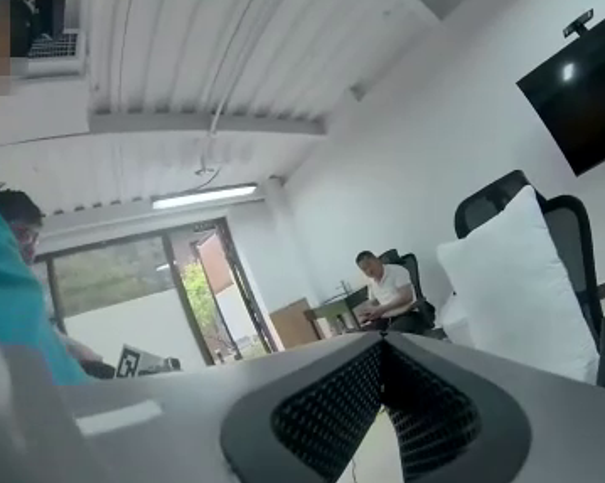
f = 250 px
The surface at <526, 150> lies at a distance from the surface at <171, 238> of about 4.44 meters.
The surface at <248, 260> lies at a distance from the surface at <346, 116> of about 2.46 meters.
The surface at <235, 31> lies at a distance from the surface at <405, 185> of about 1.97 meters.
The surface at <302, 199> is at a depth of 3.76 meters.
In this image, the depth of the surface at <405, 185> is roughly 2.30 meters.
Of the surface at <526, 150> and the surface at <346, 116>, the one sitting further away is the surface at <346, 116>.
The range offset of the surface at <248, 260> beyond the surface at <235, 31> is 2.39 meters.
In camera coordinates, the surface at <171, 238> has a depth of 3.87 meters.
